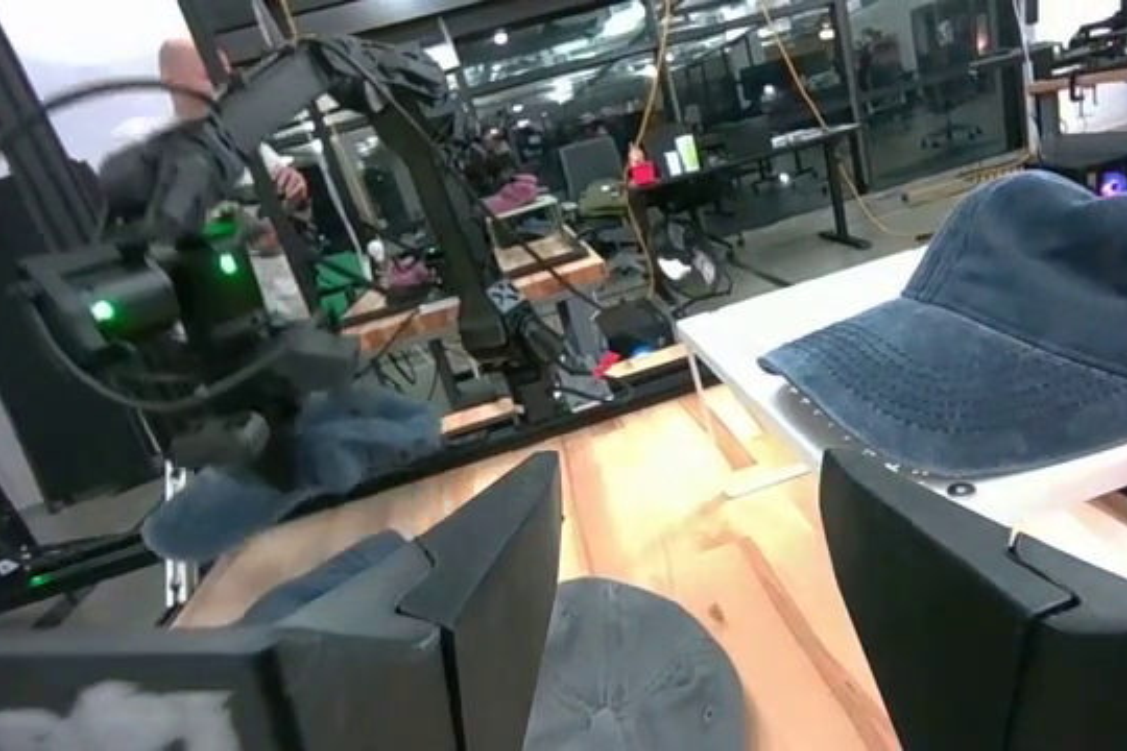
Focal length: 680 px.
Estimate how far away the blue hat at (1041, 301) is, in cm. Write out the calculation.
Real span ≈ 10.9 cm
Edge pixels: (1004, 181), (1090, 453)
Span in the image = sqrt((1090 - 1004)^2 + (453 - 181)^2) = 285 px
Depth = focal length * real span / span in the image = 680 * 10.9 / 285 = 26.0 cm
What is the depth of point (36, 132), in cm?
60.8
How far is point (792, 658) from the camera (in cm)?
38.6
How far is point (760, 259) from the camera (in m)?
5.030
